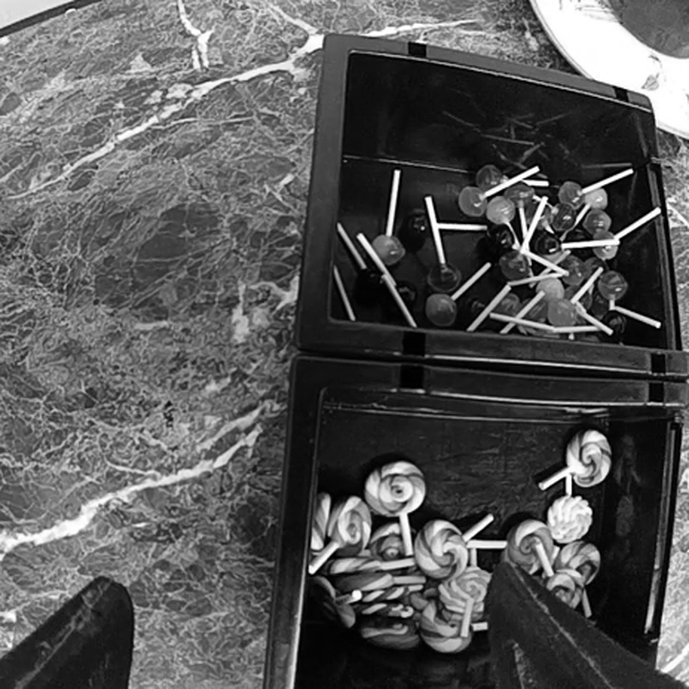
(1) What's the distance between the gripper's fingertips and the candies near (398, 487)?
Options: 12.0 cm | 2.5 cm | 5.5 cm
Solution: 12.0 cm
